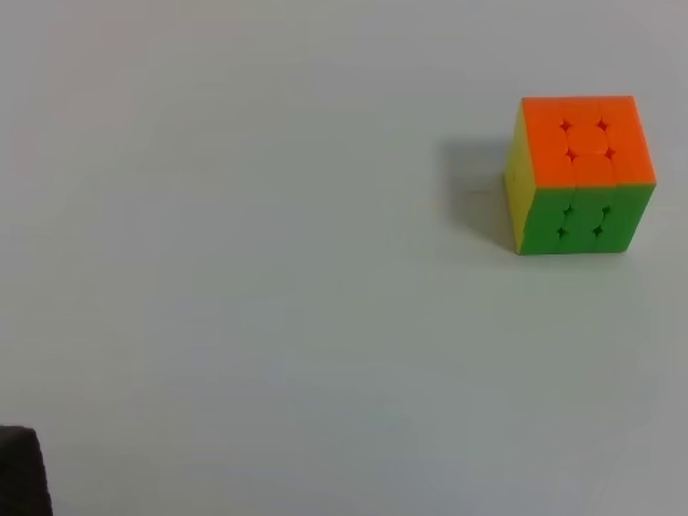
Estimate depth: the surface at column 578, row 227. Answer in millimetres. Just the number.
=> 411
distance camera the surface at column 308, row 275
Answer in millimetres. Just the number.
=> 423
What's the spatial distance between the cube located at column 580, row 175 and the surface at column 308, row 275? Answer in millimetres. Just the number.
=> 136
